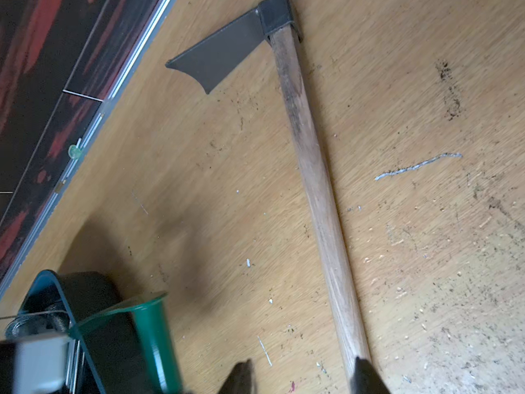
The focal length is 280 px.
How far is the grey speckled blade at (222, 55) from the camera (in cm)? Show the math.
True span ≈ 4.1 cm
Edge pixels: (210, 35), (232, 70)
Span in pixels = √((232 - 210)² + (70 - 35)²) = 41 px
Depth = focal length × true span / span in pixels = 280 × 4.1 / 41 = 28.0 cm
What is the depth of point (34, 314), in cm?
40.3
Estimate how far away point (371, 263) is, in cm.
23.8
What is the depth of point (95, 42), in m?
0.380
